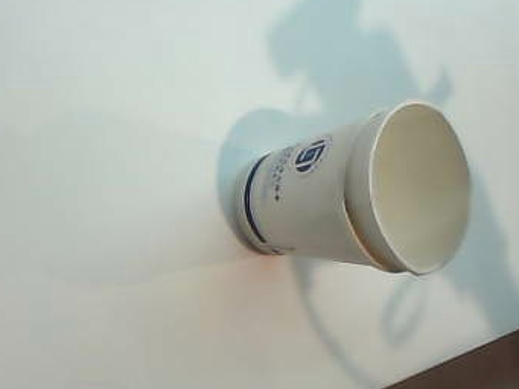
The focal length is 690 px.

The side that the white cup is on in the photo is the right.
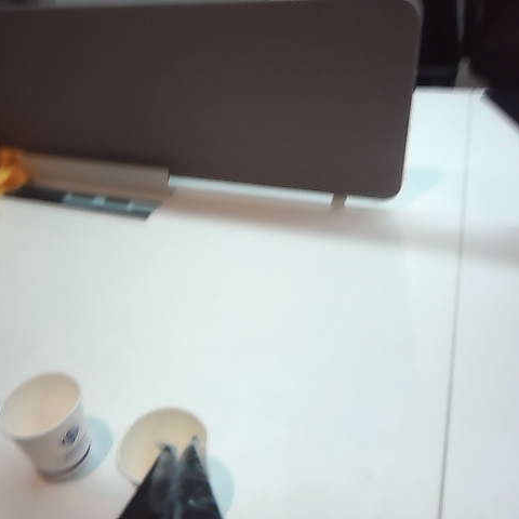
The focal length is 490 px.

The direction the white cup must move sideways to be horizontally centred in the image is right.
